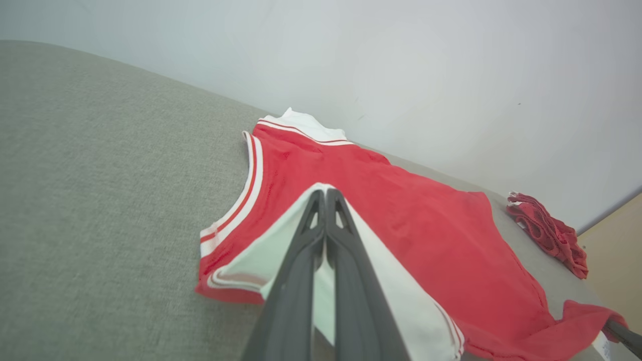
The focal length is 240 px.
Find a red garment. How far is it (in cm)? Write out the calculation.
Location: (547, 229)
Edges: (540, 245), (560, 220)
Size in pixels = √((560 − 540)² + (245 − 220)²) = 32 px
Physical size ≈ 6.0 cm
Depth = focal length × physical size ÷ size in pixels = 240 × 6.0 ÷ 32 = 45.0 cm
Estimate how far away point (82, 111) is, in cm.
23.0
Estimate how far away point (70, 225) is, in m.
0.153
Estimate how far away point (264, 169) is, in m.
0.254
